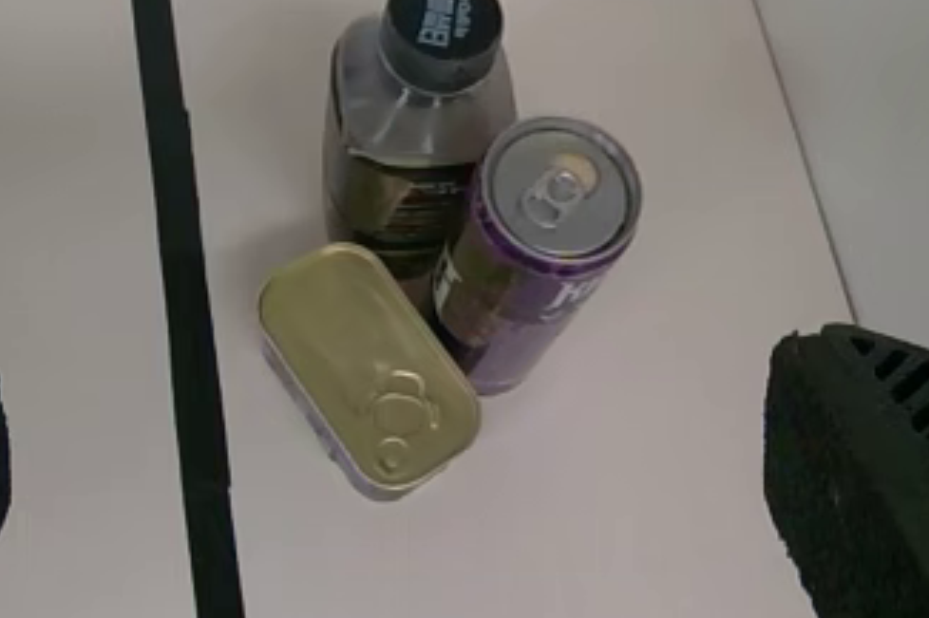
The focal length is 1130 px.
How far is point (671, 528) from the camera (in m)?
0.488
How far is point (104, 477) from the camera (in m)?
0.455
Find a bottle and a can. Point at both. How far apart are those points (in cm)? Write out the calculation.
Bottle: at (423, 92), depth ≈ 37.9 cm
Can: at (557, 192), depth ≈ 36.9 cm
Offset across the image ≈ 5.6 cm
Depth offset = 37.9 − 36.9 = 1.0 cm
Distance = √(offset across the image² + depth offset²) = √(5.6² + 1.0²) = 5.7 cm
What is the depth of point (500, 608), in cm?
46.3
